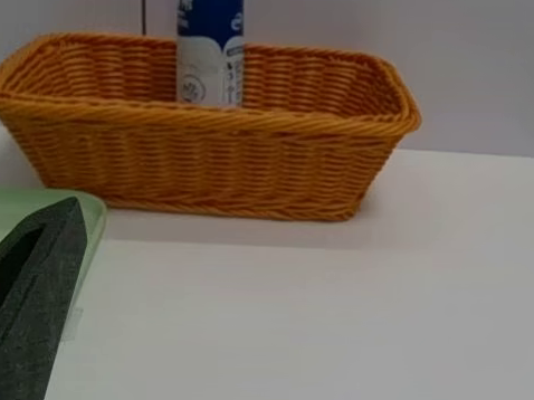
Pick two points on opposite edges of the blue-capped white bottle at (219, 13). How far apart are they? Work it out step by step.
True size ≈ 4.5 cm
Endpoints: (178, 13), (242, 13)
Size in the image = 242 - 178 = 64 px
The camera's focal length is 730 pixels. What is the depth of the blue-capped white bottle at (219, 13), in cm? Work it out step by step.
Depth = focal length * true size / size in the image = 730 * 4.5 / 64 = 51.3 cm
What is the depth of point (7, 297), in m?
0.094
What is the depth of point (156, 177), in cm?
49.8
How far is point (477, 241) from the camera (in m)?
0.517
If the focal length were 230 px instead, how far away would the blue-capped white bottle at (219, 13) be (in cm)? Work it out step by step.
Depth = focal length * true size / size in the image = 230 * 4.5 / 64 = 16.2 cm
